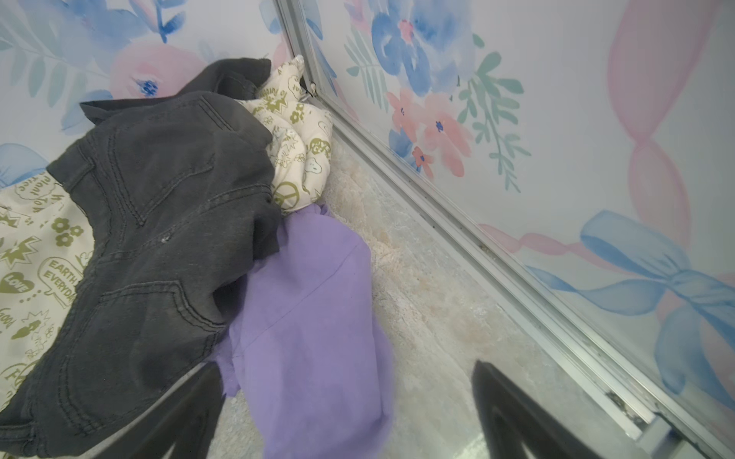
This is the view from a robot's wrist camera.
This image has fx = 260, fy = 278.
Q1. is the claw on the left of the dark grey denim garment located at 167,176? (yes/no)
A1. No

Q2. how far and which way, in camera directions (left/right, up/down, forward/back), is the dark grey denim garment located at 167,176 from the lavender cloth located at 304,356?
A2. 15.1cm to the left; 15.0cm up; 5.4cm forward

